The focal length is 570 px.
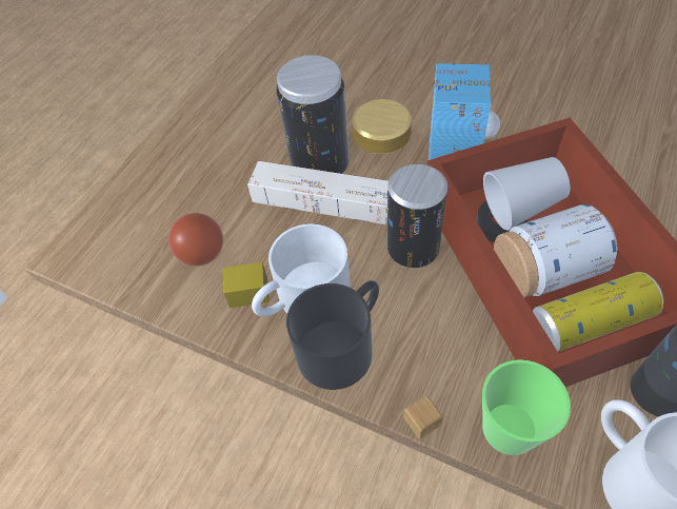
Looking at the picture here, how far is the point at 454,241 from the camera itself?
712 mm

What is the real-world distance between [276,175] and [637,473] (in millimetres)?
534

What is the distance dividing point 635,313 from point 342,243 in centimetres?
32.5

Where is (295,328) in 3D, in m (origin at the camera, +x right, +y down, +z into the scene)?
(-0.047, 0.080, 0.624)

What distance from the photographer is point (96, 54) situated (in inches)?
90.58

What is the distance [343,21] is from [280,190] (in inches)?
17.08

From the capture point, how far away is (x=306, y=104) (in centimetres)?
69.9

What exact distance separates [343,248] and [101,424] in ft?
3.446

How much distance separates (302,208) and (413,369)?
27.1cm

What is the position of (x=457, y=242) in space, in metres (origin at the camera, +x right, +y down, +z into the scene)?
(0.146, -0.014, 0.702)

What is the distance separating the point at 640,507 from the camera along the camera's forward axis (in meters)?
0.492

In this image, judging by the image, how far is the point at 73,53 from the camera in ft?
7.595

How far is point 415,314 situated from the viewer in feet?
2.222

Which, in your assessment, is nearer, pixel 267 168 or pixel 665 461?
pixel 665 461

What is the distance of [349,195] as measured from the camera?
2.439 ft

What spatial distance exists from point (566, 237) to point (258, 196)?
0.396 metres

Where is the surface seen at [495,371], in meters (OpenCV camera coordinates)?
(0.150, 0.111, 0.542)

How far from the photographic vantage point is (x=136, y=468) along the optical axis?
4.385ft

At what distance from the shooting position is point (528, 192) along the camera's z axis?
2.106 feet
